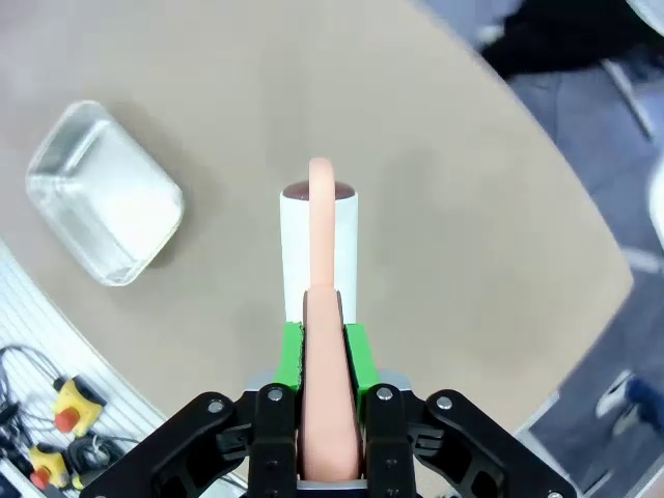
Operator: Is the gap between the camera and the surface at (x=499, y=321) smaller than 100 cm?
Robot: Yes
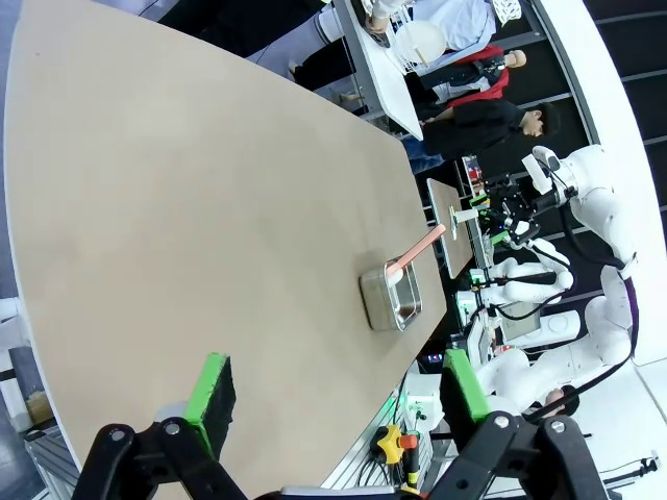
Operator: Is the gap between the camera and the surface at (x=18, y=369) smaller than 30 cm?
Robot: No
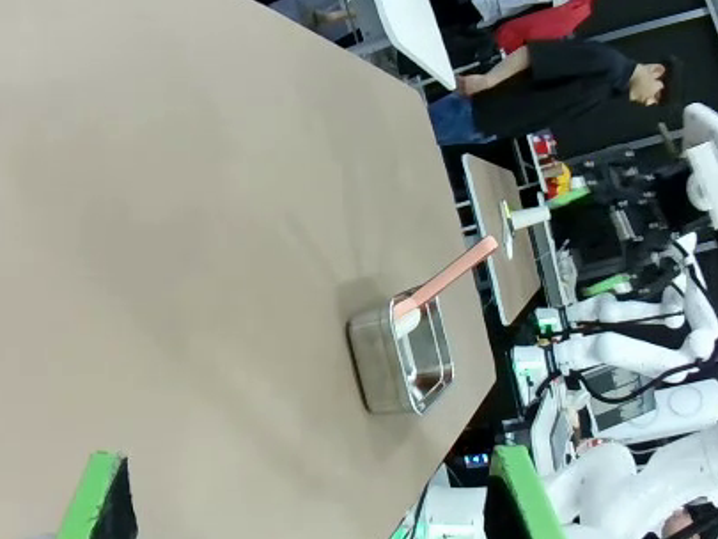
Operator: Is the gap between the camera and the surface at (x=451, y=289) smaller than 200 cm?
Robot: Yes
